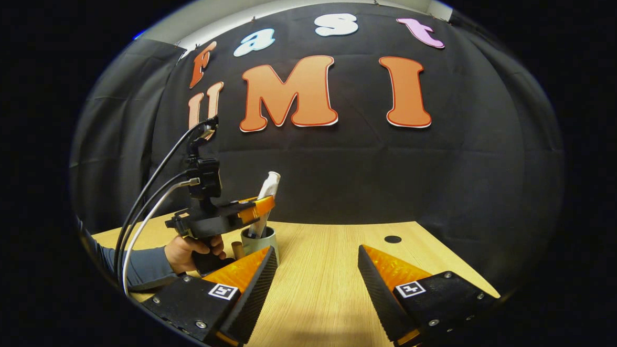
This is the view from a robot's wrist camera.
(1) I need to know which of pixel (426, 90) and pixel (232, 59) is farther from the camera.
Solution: Pixel (232, 59).
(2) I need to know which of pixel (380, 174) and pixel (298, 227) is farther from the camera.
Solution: Pixel (298, 227).
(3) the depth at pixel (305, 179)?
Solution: 0.563 m.
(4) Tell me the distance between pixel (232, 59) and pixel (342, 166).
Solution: 0.727 m.
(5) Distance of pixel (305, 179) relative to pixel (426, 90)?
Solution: 0.551 m.
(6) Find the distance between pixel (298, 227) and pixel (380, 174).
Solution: 0.353 m.
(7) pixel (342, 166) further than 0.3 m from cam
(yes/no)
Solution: Yes.
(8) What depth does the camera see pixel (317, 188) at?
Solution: 0.562 m.
